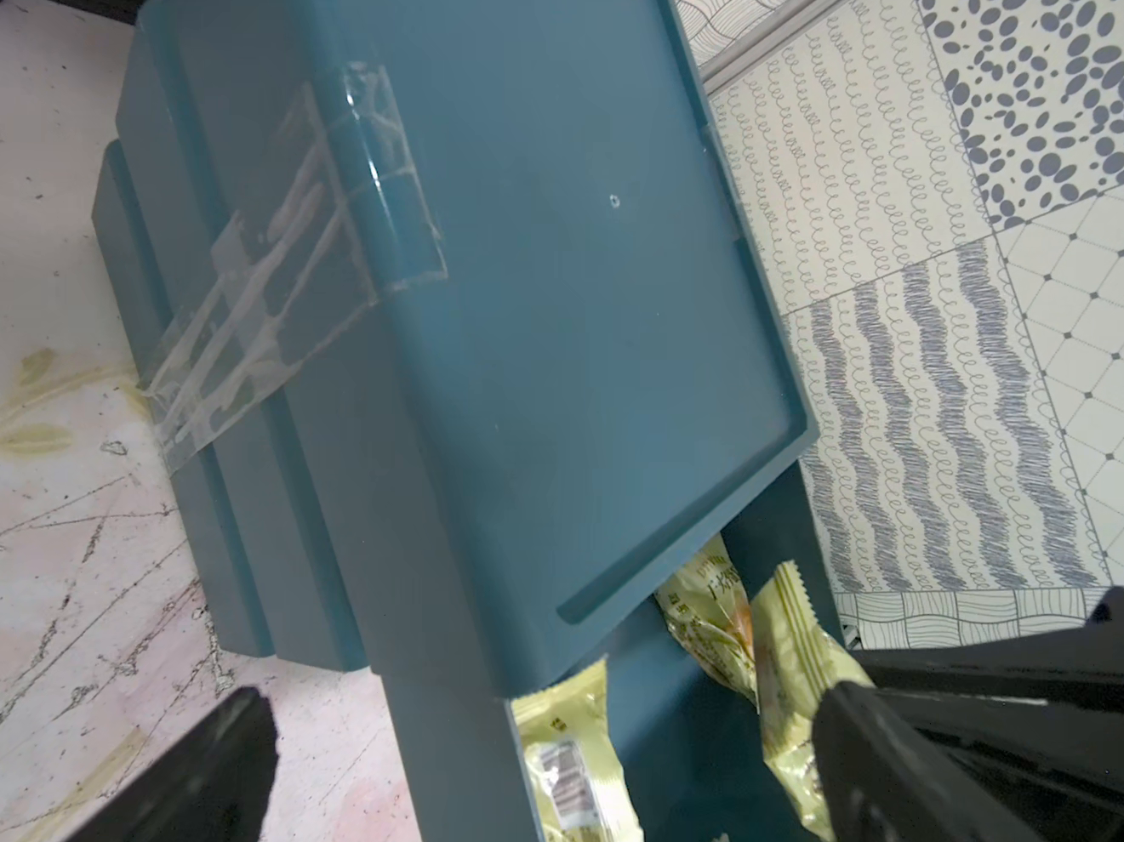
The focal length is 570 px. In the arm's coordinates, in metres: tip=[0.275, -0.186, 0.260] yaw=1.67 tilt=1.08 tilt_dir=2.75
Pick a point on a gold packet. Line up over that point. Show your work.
Gold packet: pixel (572, 766)
Going straight down, the gripper lands at: (201, 688)
Error right in the picture ≈ 0.072 m
Error up in the picture ≈ -0.020 m
Picture right, in the arm's axes = (cos(yaw), sin(yaw)) = (cos(1.67), sin(1.67)) = (-0.099, 0.995)
Picture up, in the arm's axes = (-sin(yaw), cos(yaw)) = (-0.995, -0.099)
Move = error right × picture right + error up × picture up = 0.072 × (-0.099, 0.995) + (-0.020) × (-0.995, -0.099) = (0.013, 0.074) m
New position = tip + move = (0.275, -0.186) + (0.013, 0.074) = (0.288, -0.112) m
Length of the move = √(0.013² + 0.074²) = 0.075 m
Lined up before moving (within 0.02 m)? 0.075 ≥ 0.02, so no
